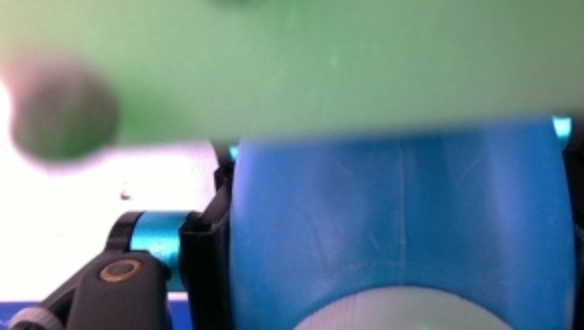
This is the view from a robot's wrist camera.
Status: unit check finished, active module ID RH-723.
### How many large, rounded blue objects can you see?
I can see one large, rounded blue object.

### Tell me the distance from the viewpoint to the spot at pixel [549, 225].
6.8 cm

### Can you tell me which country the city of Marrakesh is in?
Marrakesh is in Morocco.

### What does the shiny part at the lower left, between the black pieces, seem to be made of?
It seems to be made of metal.

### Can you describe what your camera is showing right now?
A big, smooth blue object with curved sides fills much of my view, with black mechanical parts beside it. A blurry green shape covers the top of the picture, and the area on the left is very bright and white.

### what is distance of the spot at pixel [397, 231] to the camera
6.8 cm

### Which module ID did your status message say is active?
The active module ID is RH-723.

